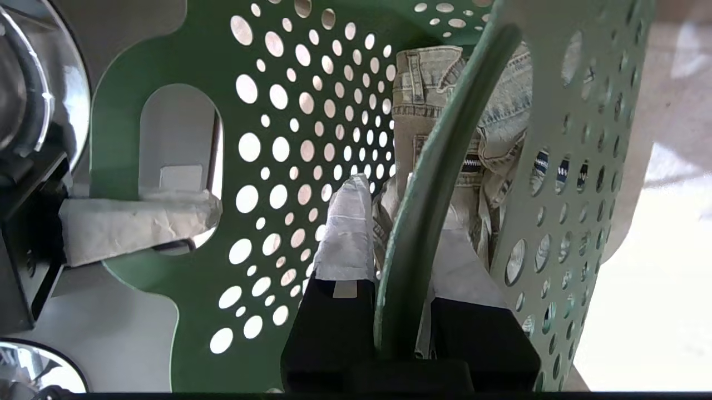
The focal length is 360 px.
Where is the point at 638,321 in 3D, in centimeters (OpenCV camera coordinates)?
(40.4, 17.4, 51.2)

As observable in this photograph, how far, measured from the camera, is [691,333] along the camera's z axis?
484 millimetres

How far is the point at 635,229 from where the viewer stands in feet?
1.67

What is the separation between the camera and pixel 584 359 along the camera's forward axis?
0.54m

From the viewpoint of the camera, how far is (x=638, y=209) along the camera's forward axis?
505 mm

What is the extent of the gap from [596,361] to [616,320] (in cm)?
7.2

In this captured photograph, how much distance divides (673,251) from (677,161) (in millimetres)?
123

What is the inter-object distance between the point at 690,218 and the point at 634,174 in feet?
0.28

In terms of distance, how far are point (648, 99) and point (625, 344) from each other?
35.1 centimetres

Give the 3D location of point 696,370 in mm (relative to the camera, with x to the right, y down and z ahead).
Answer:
(460, 232, 487)

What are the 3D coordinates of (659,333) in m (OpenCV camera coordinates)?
(0.425, 0.186, 0.500)

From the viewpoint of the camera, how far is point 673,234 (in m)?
0.48

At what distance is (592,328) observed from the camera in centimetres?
54.4

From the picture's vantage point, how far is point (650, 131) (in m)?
0.49

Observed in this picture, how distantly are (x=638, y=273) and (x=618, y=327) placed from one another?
0.09 metres

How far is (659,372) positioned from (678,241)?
18.9 cm

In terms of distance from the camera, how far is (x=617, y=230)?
20.35 inches

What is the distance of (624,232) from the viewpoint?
51.3 cm
